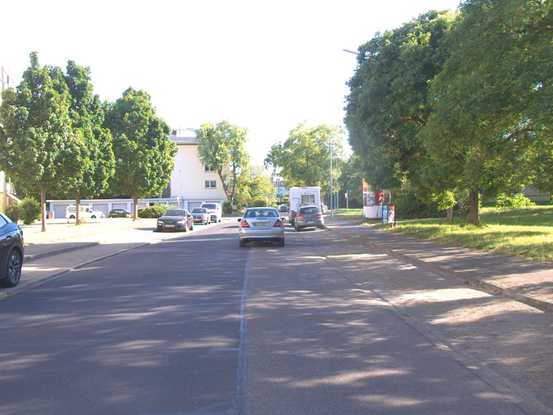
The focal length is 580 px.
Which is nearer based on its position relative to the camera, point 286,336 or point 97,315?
point 286,336

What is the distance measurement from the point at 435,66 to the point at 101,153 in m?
29.3

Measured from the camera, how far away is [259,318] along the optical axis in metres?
8.09

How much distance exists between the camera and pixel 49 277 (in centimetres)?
1363

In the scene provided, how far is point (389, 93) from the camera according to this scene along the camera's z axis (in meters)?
22.7

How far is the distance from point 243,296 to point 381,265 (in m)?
5.92

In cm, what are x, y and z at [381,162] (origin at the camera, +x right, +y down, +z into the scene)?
(410, -167, 2304)

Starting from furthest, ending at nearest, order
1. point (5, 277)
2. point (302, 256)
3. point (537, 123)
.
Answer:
point (302, 256), point (537, 123), point (5, 277)

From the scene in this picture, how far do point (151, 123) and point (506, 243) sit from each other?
130ft

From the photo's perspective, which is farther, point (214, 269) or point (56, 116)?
point (56, 116)

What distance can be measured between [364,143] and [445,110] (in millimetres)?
9179

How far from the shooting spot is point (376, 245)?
20.5m

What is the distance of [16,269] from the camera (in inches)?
474

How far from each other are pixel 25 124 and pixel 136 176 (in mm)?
23457

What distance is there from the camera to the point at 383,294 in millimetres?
10450

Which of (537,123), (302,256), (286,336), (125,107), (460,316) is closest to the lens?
(286,336)

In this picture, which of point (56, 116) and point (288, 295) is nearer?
point (288, 295)

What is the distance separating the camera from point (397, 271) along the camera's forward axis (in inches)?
536

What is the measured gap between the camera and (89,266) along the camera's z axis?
16779 millimetres

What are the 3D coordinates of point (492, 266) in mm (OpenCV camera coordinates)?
(4743, 1229, 12982)

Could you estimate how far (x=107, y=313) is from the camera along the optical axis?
8.73 m

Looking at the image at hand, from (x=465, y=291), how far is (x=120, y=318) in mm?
5892

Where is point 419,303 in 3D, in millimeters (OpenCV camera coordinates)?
(2261, 1452, 9324)
